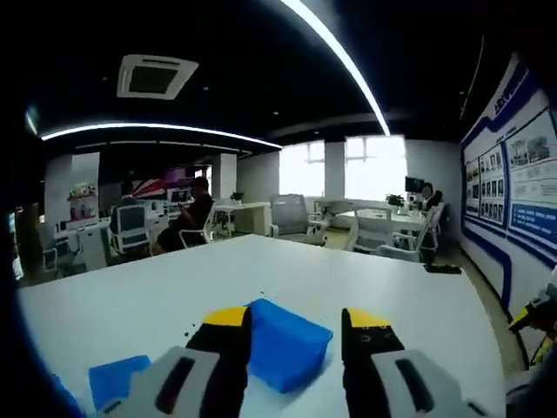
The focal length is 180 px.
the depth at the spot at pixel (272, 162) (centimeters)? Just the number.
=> 528.8
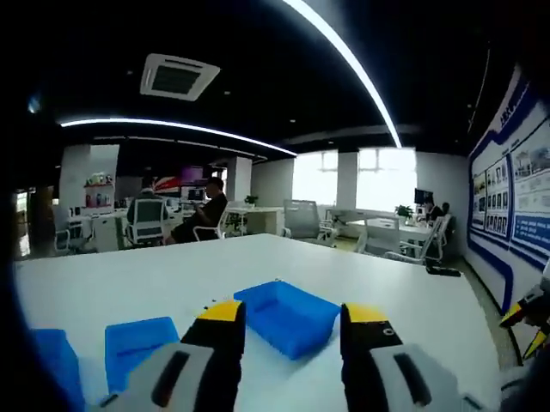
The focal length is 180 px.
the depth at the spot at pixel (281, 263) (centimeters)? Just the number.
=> 65.5
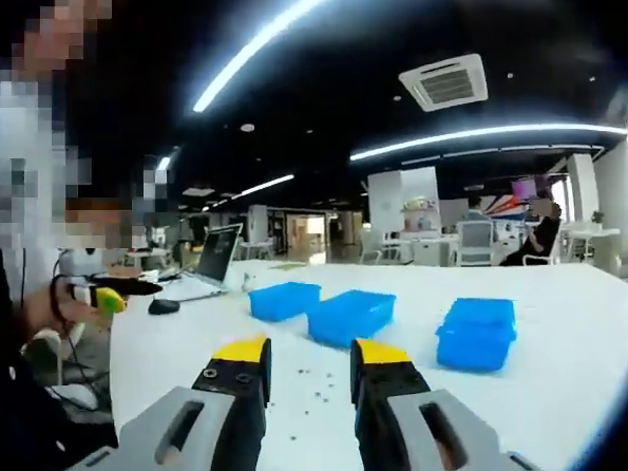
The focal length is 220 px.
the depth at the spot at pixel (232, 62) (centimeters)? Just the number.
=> 150.8
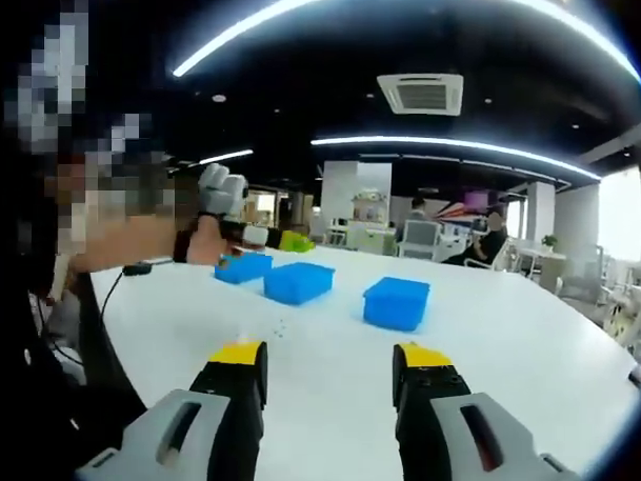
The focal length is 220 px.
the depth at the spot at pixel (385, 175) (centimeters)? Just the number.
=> 421.1
